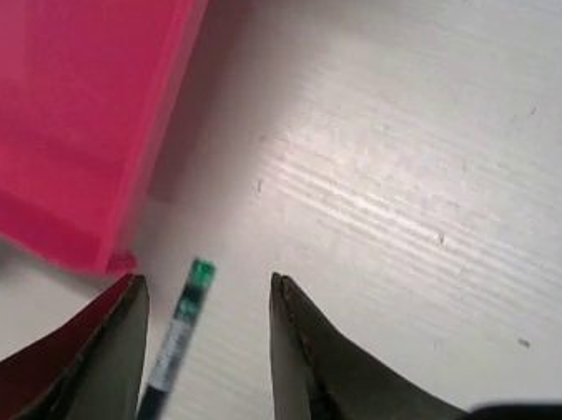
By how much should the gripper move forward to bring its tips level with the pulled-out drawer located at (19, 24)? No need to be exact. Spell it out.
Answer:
one hundred sixty-five millimetres
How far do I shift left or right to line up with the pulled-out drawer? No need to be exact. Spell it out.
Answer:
ninety millimetres left
